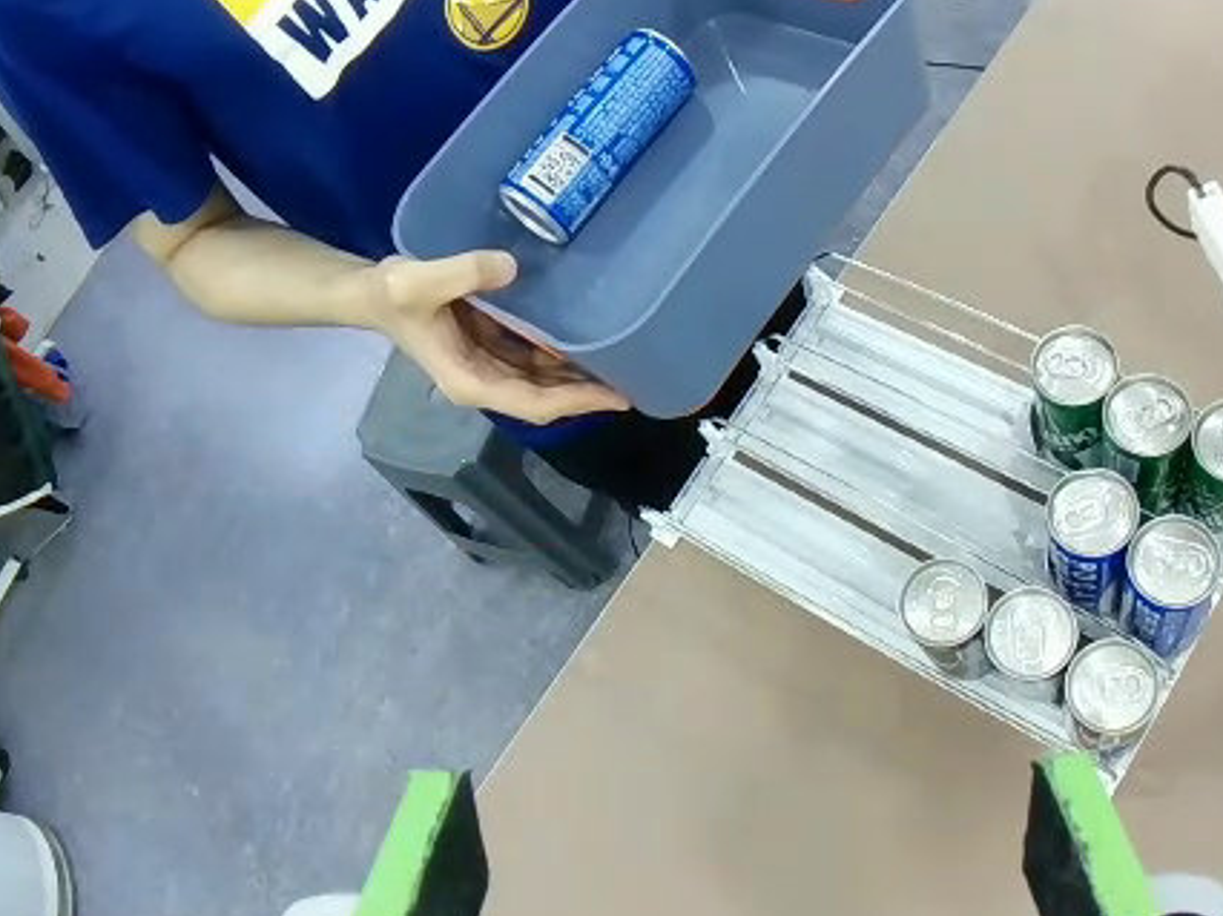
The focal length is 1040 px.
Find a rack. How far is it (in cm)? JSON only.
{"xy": [877, 452], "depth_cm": 74.7}
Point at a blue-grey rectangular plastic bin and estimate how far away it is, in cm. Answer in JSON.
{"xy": [793, 33], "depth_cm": 60.8}
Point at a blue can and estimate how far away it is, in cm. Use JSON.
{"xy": [1175, 564], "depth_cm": 51.9}
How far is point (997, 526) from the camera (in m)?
0.699
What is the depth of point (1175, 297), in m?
0.726
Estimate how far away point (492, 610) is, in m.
1.828
